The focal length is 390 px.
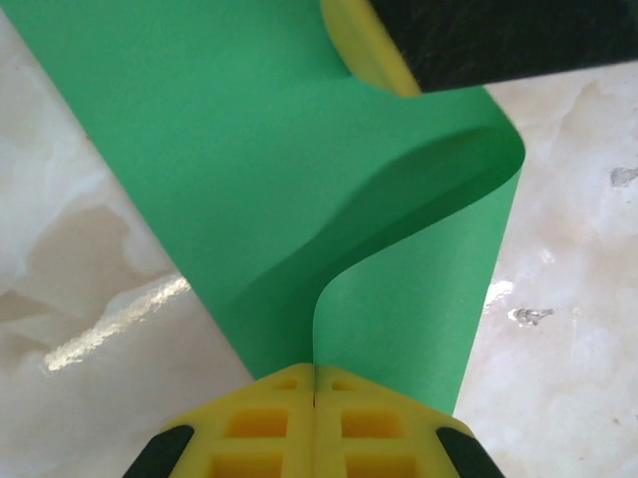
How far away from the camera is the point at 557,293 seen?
4.72 inches

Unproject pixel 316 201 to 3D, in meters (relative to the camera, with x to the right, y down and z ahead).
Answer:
(0.001, -0.011, 0.104)

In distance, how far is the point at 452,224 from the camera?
0.098 m

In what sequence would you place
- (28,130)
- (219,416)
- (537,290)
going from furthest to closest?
(537,290)
(28,130)
(219,416)

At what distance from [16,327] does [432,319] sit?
10.4cm

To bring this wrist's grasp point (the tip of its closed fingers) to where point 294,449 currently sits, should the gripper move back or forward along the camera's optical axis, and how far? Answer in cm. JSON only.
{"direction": "back", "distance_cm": 3.6}

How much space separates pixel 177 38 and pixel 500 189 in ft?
0.298

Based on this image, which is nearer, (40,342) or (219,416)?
(219,416)

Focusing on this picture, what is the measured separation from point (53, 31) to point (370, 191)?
3.41 inches

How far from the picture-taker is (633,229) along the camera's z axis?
12.3cm

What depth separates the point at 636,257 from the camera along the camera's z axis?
0.406 feet

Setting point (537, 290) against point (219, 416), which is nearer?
point (219, 416)

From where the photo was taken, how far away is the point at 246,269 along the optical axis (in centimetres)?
10.3

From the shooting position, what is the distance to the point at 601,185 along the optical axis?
12.0 cm

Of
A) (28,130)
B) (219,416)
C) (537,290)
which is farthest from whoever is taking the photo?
(537,290)

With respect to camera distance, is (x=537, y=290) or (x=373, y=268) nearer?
(x=373, y=268)

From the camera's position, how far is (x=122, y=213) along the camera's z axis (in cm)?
9.9

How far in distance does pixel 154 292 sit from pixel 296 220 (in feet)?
0.136

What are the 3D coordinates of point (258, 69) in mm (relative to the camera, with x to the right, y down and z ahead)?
(-14, -44, 100)

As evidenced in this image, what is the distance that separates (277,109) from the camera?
0.101 meters

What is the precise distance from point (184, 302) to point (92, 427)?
40 mm

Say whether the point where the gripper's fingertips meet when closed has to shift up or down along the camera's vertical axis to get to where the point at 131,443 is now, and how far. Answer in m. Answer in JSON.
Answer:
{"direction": "down", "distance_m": 0.019}

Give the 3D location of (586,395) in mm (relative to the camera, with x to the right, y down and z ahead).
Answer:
(87, 49, 124)

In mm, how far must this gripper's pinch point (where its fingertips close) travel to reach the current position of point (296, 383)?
14

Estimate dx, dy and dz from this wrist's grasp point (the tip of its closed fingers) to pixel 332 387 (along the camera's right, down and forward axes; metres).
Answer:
(0.003, -0.005, -0.015)

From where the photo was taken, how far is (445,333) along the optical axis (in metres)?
0.100
